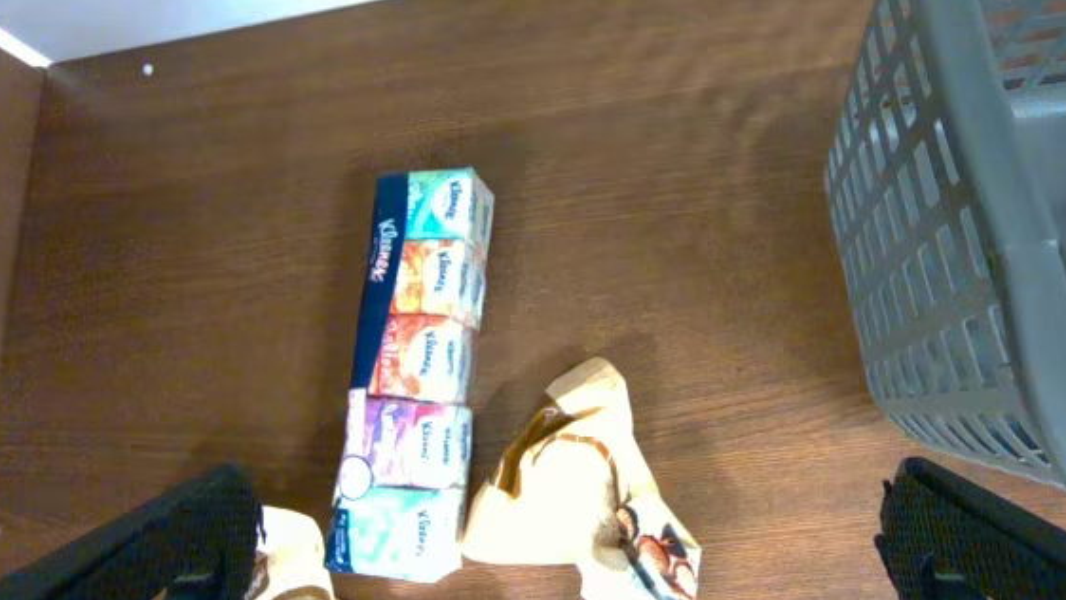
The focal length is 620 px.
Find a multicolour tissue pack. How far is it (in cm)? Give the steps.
Pixel: (403, 473)
Opposite edges: (390, 575), (434, 172)
Apparent span = √((434 - 390)² + (575 - 172)²) = 405 px
Actual span ≈ 26.2 cm
Distance = focal length · actual span / apparent span = 620 · 26.2 / 405 = 40.1 cm
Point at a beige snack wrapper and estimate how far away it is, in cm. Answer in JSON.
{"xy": [571, 507], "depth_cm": 38.5}
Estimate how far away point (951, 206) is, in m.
0.217
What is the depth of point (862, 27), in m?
0.495
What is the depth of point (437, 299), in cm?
40.6
